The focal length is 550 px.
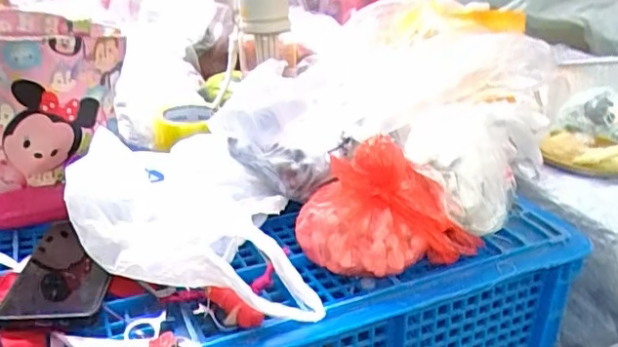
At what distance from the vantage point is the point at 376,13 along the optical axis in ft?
2.13

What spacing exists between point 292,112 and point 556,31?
1.10 metres

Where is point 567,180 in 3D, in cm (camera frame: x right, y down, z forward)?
(32.4, 0.9, 68.7)

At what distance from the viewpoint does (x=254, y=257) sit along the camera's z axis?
558 mm

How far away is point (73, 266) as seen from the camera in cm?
64.6

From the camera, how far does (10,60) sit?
22.33 inches

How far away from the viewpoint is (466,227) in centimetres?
53.6

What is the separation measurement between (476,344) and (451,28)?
0.34m

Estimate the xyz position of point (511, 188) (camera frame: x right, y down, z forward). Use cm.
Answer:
(22.4, 1.7, 61.0)

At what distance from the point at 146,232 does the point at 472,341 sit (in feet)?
1.11

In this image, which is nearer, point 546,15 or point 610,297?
point 610,297

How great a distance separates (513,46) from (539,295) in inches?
10.20

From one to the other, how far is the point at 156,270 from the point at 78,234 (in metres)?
0.09

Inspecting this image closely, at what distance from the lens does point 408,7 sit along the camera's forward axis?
0.67m

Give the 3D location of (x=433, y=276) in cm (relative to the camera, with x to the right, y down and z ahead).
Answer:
(11.6, 9.6, 51.0)

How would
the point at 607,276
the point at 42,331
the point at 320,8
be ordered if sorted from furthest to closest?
the point at 320,8 > the point at 607,276 > the point at 42,331

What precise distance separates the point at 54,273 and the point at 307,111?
36.8 centimetres

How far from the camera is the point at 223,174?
597mm

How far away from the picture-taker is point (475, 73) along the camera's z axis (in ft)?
1.83

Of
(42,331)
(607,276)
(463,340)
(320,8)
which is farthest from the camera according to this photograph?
(320,8)

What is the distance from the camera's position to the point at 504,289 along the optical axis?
54.9 centimetres

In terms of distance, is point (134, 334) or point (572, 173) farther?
point (572, 173)

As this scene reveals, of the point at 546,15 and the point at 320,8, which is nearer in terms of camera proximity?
the point at 320,8
